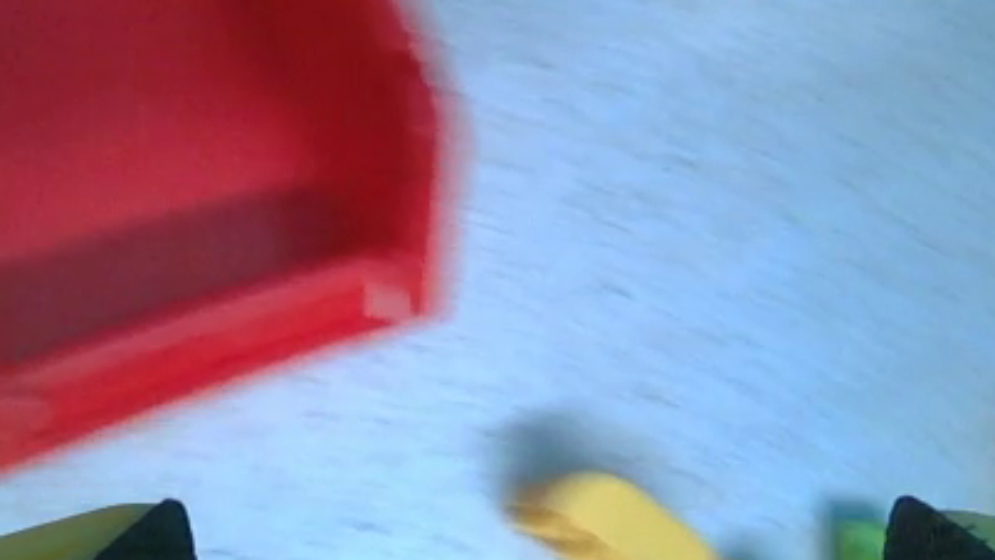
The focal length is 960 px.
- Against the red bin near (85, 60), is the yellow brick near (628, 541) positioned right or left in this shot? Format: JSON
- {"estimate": "right"}
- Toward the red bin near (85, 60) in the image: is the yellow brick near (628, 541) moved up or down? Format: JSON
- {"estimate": "up"}
